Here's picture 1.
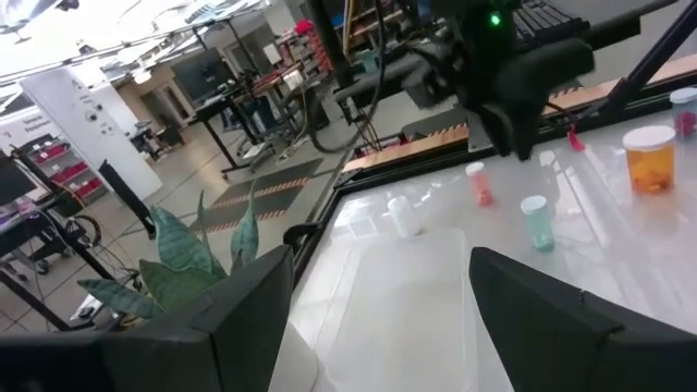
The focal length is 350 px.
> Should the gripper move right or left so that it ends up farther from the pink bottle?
left
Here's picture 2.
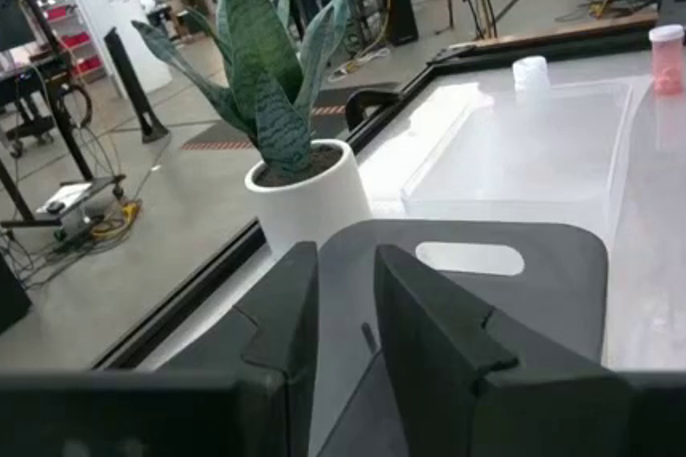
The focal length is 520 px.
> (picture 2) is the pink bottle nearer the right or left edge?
right
